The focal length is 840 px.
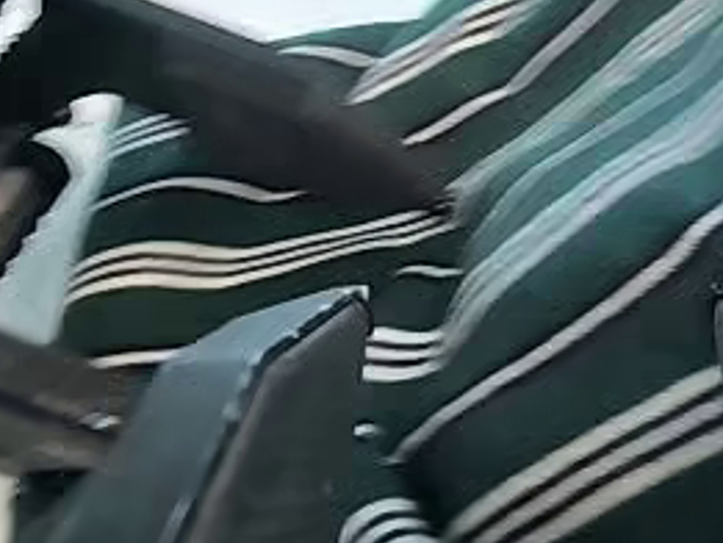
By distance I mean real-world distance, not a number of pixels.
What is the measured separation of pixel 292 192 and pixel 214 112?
0.021m

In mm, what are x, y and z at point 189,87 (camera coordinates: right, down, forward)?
(-31, -35, 168)

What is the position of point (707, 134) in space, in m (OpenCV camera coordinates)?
(0.049, -0.020, 0.115)

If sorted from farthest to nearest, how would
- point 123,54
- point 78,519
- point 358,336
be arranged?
point 123,54
point 358,336
point 78,519

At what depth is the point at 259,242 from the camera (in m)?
0.176

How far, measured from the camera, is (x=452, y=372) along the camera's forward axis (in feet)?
0.425

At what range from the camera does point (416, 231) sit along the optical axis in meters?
0.167

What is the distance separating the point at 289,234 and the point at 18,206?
0.050 m

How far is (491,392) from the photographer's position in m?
0.122

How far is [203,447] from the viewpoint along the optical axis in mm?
66

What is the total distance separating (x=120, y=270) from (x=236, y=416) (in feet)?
0.363

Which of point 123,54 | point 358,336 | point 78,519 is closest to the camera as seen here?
point 78,519

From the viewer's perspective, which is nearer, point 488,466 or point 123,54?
point 488,466

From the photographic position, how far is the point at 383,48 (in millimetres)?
201

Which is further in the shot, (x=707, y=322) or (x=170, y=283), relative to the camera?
(x=170, y=283)

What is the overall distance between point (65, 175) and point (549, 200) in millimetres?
100

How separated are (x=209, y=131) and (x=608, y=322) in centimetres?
9.4

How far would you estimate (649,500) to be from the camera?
9.9 cm

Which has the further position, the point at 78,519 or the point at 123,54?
the point at 123,54

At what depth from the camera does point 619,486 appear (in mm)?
103

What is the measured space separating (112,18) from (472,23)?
0.227 ft

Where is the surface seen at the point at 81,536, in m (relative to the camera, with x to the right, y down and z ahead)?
(-0.018, 0.018, 0.060)

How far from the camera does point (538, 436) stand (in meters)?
0.114
